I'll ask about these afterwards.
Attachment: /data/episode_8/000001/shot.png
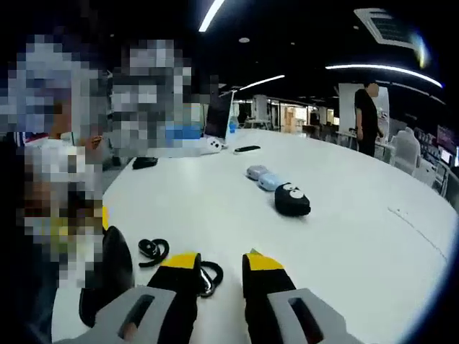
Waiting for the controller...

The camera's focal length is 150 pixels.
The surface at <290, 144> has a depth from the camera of 743 mm.
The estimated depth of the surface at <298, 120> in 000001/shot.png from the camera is 4975 mm.
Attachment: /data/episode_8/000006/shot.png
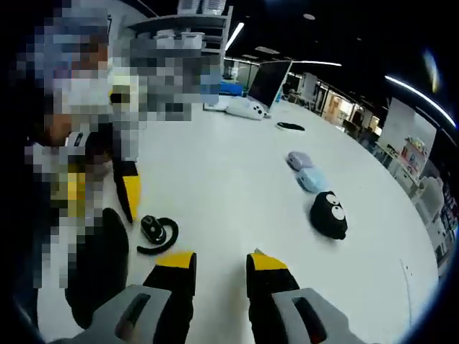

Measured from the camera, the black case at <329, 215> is 152 mm away.
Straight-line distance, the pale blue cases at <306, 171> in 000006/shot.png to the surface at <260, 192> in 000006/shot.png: 96 mm.
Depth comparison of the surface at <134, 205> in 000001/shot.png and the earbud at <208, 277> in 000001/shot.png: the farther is the surface at <134, 205> in 000001/shot.png.
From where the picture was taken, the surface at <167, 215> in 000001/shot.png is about 221 mm away.
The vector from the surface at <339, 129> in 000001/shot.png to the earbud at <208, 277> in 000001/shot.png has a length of 5487 mm.
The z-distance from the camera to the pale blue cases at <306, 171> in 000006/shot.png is 236 mm.
